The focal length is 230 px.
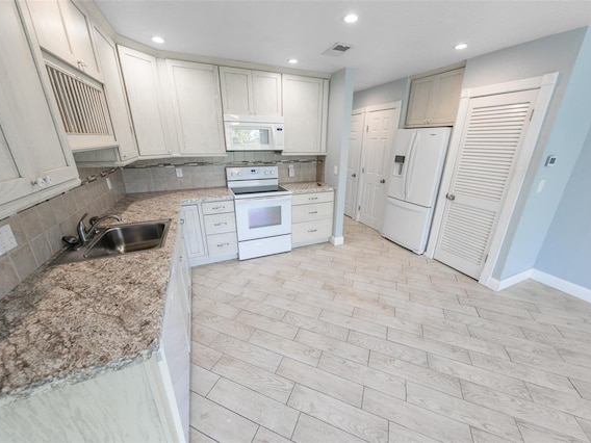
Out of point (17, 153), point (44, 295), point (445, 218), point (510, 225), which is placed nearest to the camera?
point (17, 153)

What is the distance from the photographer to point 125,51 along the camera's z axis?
2.21m

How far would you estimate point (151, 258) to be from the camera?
139 cm

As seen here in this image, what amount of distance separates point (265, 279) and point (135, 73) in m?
2.51

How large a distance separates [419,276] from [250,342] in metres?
2.13

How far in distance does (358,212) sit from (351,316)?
9.01 feet

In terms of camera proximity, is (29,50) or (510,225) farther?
(510,225)

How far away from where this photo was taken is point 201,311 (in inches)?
87.4

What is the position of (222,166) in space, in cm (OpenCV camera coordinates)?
(-102, -77, 326)

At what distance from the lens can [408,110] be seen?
336 centimetres

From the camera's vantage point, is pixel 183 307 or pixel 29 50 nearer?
pixel 29 50

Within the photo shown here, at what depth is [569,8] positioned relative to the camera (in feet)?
5.01

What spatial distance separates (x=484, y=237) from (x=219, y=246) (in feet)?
10.3

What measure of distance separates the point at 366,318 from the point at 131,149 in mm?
2738

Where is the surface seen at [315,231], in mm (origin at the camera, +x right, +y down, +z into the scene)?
(317, 148, 3478)

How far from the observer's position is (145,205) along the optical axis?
2.45 metres

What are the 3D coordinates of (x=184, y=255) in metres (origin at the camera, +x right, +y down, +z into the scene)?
(-1.06, 0.32, 2.25)

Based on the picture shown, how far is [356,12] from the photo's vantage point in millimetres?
1678

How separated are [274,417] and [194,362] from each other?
719mm

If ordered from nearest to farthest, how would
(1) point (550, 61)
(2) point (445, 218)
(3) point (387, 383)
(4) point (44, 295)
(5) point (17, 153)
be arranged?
(5) point (17, 153) < (4) point (44, 295) < (3) point (387, 383) < (1) point (550, 61) < (2) point (445, 218)

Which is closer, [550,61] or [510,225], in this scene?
[550,61]

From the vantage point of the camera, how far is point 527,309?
7.31 feet

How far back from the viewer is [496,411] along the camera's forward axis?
140cm
